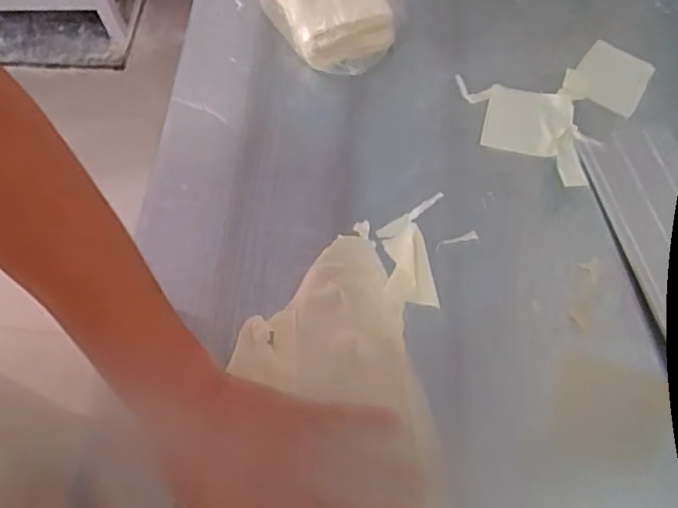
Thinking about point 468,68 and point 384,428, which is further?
point 468,68

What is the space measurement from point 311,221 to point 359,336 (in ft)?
0.404

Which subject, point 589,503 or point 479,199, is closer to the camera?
point 589,503

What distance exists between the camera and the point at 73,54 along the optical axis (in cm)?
171.7

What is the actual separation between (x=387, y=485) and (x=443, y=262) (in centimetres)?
19.7

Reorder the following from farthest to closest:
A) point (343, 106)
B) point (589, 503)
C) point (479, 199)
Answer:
point (343, 106), point (479, 199), point (589, 503)

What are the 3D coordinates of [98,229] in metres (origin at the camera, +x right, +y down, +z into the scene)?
(-0.141, -0.014, 0.355)

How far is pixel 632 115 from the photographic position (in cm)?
59.2

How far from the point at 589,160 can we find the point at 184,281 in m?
0.389

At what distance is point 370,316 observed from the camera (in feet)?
1.636

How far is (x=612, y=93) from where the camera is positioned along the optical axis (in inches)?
23.68

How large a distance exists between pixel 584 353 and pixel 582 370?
0.052 feet

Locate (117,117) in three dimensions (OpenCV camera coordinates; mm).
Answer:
(-642, -395, 1744)

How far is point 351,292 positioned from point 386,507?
0.567ft

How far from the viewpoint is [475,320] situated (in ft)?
1.660

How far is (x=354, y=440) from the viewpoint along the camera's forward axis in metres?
0.442

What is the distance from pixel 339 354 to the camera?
48.6cm

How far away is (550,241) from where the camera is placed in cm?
53.4

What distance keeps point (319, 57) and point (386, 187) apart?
158mm

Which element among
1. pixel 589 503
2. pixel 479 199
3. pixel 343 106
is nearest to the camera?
pixel 589 503

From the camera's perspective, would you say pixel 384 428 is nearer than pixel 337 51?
Yes

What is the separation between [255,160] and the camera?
0.593 metres

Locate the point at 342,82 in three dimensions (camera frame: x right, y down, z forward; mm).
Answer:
(4, -178, 627)
